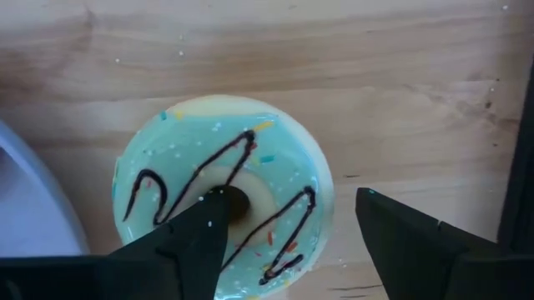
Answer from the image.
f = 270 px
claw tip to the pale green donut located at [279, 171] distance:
23 mm
